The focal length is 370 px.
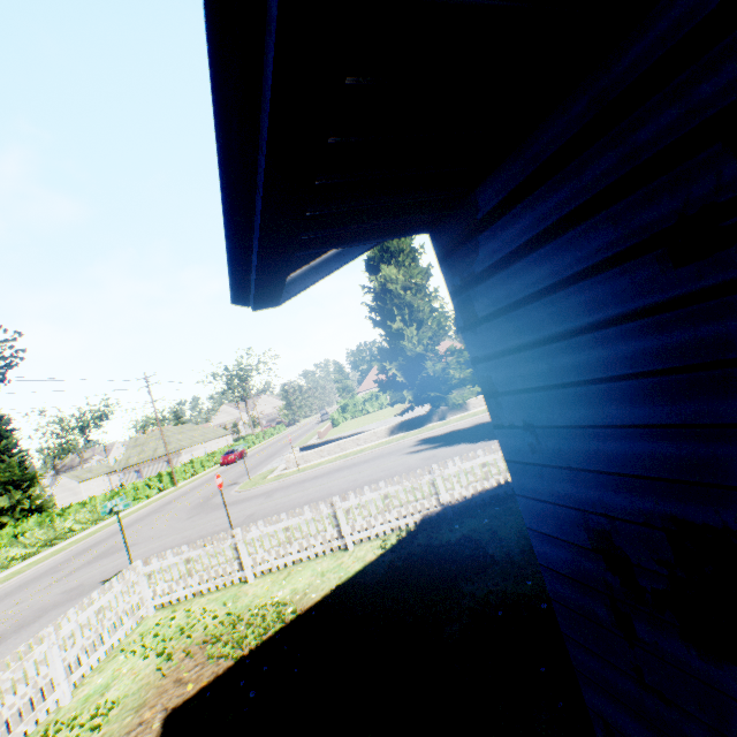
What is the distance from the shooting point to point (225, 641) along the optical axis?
6.49 m

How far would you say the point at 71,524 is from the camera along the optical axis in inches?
1035

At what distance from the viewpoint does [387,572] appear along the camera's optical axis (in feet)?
23.5

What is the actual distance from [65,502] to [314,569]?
83683mm

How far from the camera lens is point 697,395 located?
134cm

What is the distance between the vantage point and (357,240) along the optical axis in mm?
2270

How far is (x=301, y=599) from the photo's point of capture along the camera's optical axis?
726 centimetres

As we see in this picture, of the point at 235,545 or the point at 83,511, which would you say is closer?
the point at 235,545

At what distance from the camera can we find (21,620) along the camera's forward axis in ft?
37.4

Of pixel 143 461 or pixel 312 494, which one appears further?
pixel 143 461

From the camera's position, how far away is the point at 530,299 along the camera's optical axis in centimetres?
190

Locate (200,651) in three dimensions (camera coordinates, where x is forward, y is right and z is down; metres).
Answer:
(6.58, -2.99, 5.05)

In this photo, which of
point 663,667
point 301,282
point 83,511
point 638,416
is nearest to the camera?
point 638,416

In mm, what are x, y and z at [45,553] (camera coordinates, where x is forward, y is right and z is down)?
(21984, -19271, 11027)

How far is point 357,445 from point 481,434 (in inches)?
386

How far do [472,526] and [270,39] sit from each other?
341 inches

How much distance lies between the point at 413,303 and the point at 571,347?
23127 millimetres

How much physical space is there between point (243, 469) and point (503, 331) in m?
35.2

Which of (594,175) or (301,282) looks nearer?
(594,175)

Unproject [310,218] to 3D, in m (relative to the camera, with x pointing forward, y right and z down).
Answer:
(1.82, -0.29, -0.74)

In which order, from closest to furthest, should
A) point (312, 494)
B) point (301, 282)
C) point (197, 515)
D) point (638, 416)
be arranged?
point (638, 416)
point (301, 282)
point (312, 494)
point (197, 515)

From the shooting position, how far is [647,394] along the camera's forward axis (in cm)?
150

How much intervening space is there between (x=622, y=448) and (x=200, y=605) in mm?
9823
